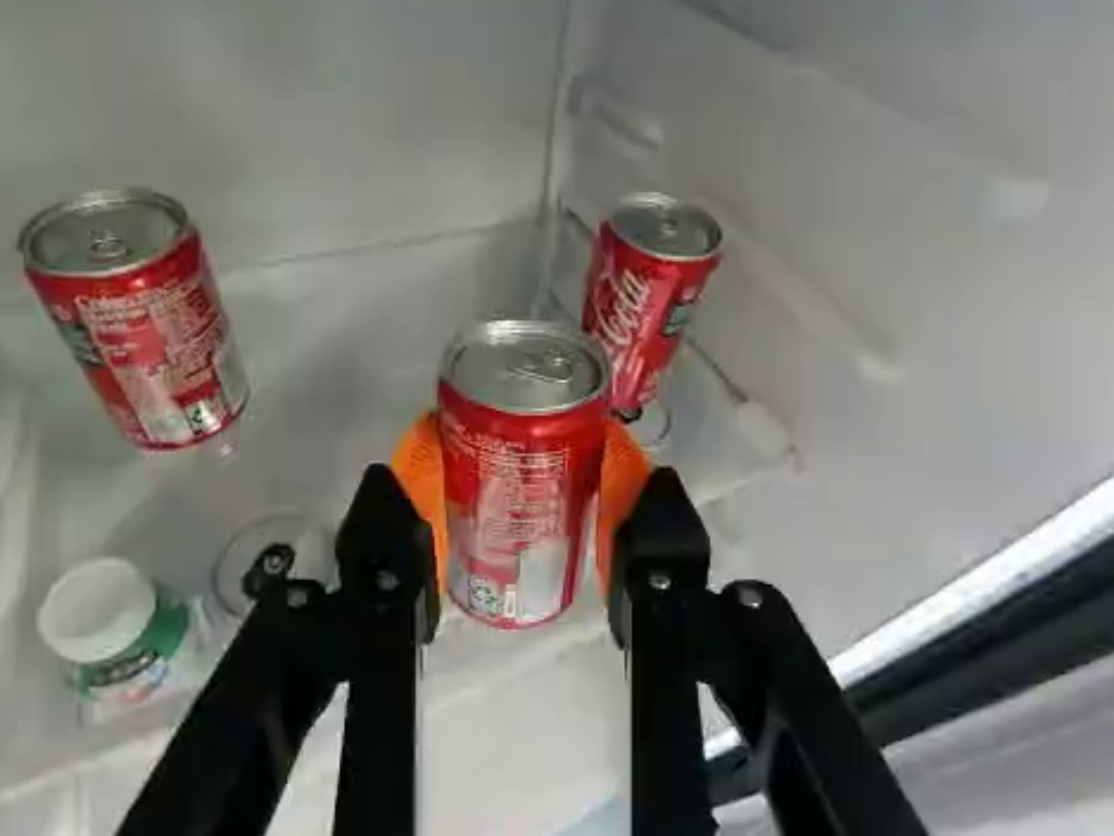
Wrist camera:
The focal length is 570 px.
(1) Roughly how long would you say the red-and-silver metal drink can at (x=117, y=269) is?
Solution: 10.7 cm
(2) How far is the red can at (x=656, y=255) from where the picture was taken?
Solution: 25.1 cm
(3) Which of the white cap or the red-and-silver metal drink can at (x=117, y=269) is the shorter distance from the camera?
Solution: the red-and-silver metal drink can
